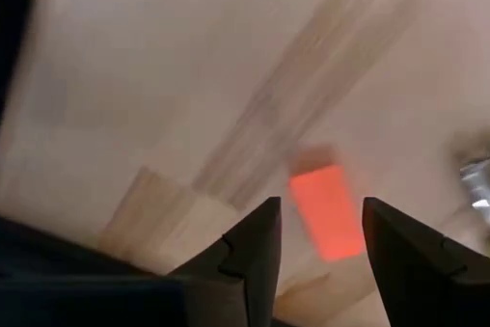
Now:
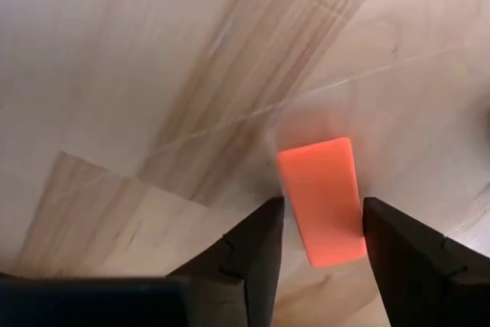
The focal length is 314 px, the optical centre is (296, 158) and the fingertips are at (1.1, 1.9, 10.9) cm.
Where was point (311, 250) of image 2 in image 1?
[317, 247]
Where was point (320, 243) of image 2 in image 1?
[327, 240]
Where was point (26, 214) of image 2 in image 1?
[112, 207]
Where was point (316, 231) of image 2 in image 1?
[321, 234]
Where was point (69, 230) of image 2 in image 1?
[139, 221]
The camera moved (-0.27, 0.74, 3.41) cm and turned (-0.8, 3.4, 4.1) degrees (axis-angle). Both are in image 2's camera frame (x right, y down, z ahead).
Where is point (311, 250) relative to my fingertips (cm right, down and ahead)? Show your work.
In image 1: (317, 247)
Lens distortion: small
With the camera's turn undone = (317, 247) rotated by (0.8, -3.4, -4.1) degrees = (304, 241)
Parallax in y = 241 - 250 = -9 px, too small to triangulate
Depth ≈ 10.2 cm
Right of the camera = (x - centre x) × depth / focal length = (311 - 296) × 10.2 / 314 = 0.5 cm
Down from the camera = (y - centre y) × depth / focal length = (250 - 158) × 10.2 / 314 = 3.0 cm
Offset = (right, down, depth) - fingertips = (0.5, 3.0, 10.2) - (1.1, 1.9, 10.9) = (-0.6, 1.1, -0.7) cm
Would closing now pinch that exact spot? yes
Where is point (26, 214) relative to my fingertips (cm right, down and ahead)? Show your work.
In image 1: (112, 207)
Lens distortion: small
With the camera's turn undone = (112, 207) rotated by (0.8, -3.4, -4.1) degrees = (91, 218)
Parallax in x = 91 - 26 = 65 px
Pixels from centre = 91 - 296 = -205 px
Depth = (focal length × move right - pixels from centre × move ahead) / parallax = (314 × (-0.27) - (-205) × 3.41) / 65 = (-84.78 - (-699.05)) / 65 = 614.27 / 65 = 9.5 cm
Right of the camera = (x - centre x) × depth / focal length = (26 - 296) × 9.5 / 314 = -8.2 cm
Down from the camera = (y - centre y) × depth / focal length = (214 - 158) × 9.5 / 314 = 1.7 cm
Offset = (right, down, depth) - fingertips = (-8.2, 1.7, 9.5) - (1.1, 1.9, 10.9) = (-9.3, -0.2, -1.4) cm
Would closing now pinch that exact spot? no
